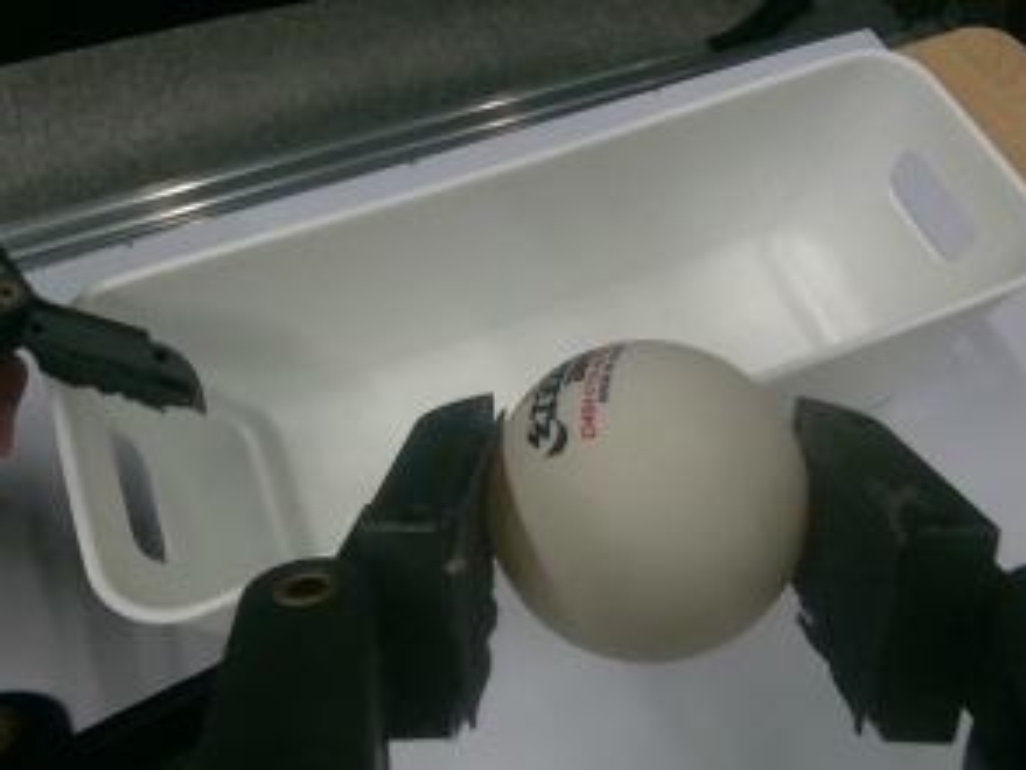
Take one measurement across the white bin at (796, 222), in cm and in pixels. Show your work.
Actual size ≈ 27.6 cm
Edge pixels: (69, 482), (1004, 164)
Size in pixels = √((1004 - 69)² + (482 - 164)²) = 988 px
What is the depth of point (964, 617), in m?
0.071
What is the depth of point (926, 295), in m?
0.277
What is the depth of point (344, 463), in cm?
28.8
